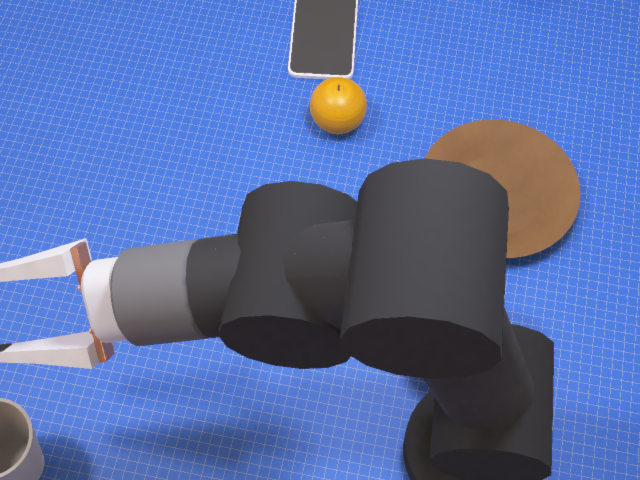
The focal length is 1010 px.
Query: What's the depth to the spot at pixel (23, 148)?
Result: About 110.0 centimeters
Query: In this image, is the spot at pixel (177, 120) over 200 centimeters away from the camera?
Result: Nope
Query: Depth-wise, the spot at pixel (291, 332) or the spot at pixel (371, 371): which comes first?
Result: The spot at pixel (291, 332)
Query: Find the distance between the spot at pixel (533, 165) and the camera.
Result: About 108.3 centimeters
